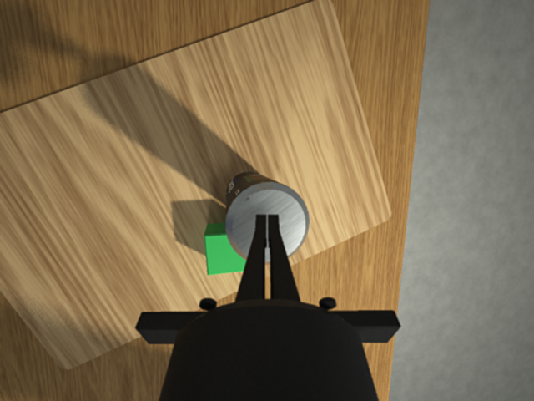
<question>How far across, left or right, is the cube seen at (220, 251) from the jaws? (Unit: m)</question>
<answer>0.046 to the left</answer>
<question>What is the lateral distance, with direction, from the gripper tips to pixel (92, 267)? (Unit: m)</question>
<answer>0.192 to the left</answer>
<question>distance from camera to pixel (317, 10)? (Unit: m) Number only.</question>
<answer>0.248</answer>
